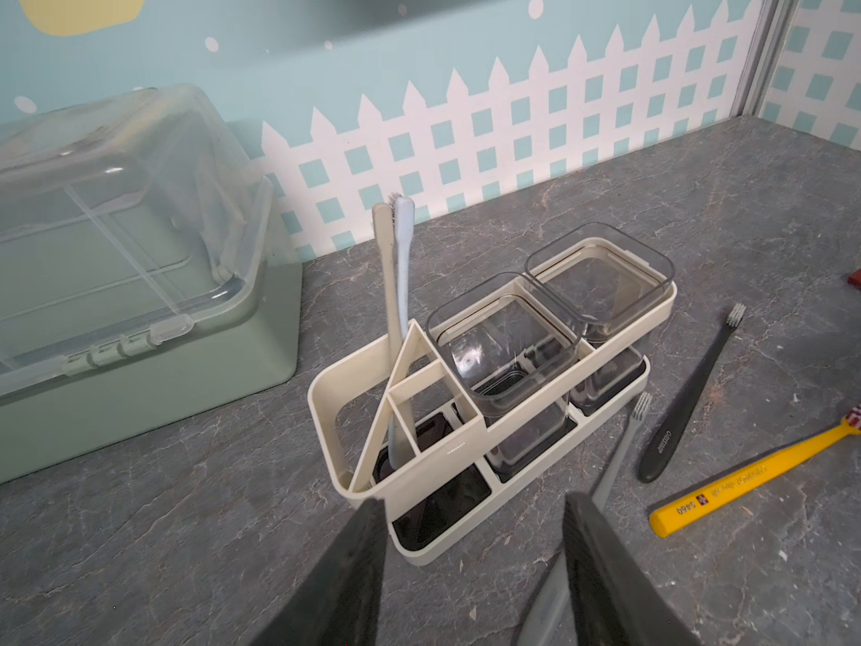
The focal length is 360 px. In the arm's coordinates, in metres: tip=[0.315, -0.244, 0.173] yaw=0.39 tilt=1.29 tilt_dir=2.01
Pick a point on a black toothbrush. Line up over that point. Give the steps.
Black toothbrush: at (663, 442)
Spot straight below the gripper: (516, 627)
Offset right in the picture ≈ 0.114 m
Offset up in the picture ≈ 0.094 m
Picture right, in the arm's axes = (cos(yaw), sin(yaw)) = (cos(0.39), sin(0.39)) = (0.925, 0.380)
Picture up, in the arm's axes = (-sin(yaw), cos(yaw)) = (-0.380, 0.925)
Move = offset right * picture right + offset up * picture up = 0.114 * (0.925, 0.380) + 0.094 * (-0.380, 0.925) = (0.070, 0.130) m
Goal = tip + move = (0.315, -0.244) + (0.070, 0.130) = (0.385, -0.114) m
Distance to move = sqrt(0.070^2 + 0.130^2) = 0.148 m
Lined up already (within 0.02 m)? 0.148 >= 0.02, so no
